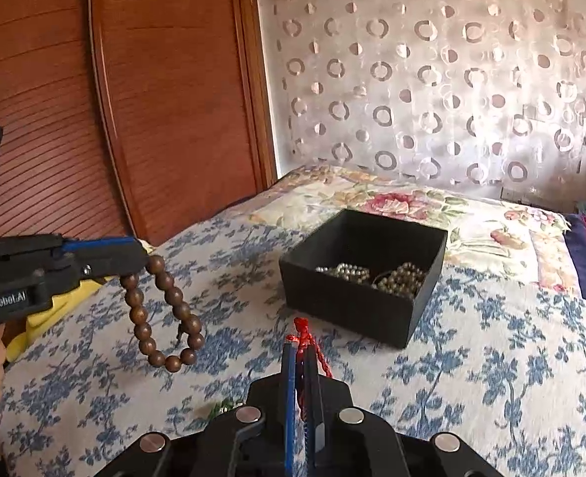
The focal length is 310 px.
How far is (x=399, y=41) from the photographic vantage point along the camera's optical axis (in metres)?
1.63

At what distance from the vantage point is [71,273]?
0.409 feet

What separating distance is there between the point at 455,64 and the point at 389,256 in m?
1.88

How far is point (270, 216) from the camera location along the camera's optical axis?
3.597ft

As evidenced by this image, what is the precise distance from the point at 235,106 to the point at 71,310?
1.15 m

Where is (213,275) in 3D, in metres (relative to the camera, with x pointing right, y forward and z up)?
(-0.100, 0.373, -0.045)

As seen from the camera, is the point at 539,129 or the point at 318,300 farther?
the point at 539,129

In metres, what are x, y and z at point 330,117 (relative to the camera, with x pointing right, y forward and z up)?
(0.273, 2.132, 0.899)

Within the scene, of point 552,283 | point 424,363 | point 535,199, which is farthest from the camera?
point 535,199

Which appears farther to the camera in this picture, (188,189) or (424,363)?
(188,189)

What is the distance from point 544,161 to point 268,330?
210.0 centimetres

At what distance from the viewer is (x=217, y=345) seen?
0.874 feet

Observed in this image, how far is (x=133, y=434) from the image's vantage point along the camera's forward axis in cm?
18.2

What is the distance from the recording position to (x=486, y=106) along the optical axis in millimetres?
1534

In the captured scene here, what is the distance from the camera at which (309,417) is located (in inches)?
2.96

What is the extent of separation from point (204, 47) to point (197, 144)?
42.2cm

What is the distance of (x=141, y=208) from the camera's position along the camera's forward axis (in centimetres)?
94.3

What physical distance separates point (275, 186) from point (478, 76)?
4.843 ft

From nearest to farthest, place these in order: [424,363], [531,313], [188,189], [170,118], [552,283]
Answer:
[424,363] < [531,313] < [552,283] < [170,118] < [188,189]

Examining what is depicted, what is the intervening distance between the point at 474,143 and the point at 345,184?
105.3cm

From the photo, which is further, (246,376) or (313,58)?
(313,58)

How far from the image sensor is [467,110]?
1619 millimetres

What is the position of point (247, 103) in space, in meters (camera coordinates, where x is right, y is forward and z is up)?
(-0.212, 1.315, 0.629)
